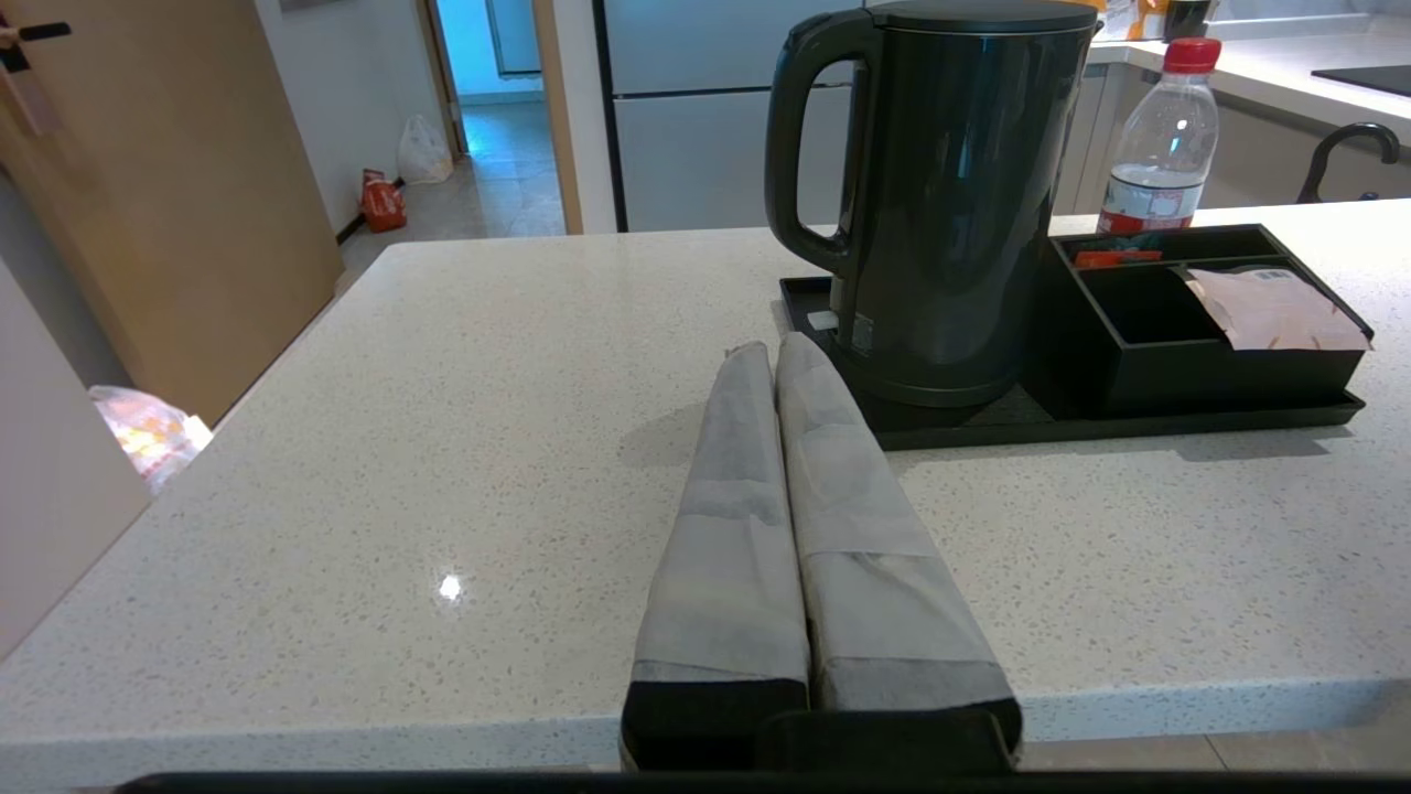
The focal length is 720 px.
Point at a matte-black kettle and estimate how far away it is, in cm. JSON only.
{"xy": [967, 64], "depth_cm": 38.9}
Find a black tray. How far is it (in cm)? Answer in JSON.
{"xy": [1031, 415], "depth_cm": 50.1}
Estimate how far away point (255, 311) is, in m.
2.345
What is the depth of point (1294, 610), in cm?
36.0
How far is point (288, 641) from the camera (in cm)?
36.4
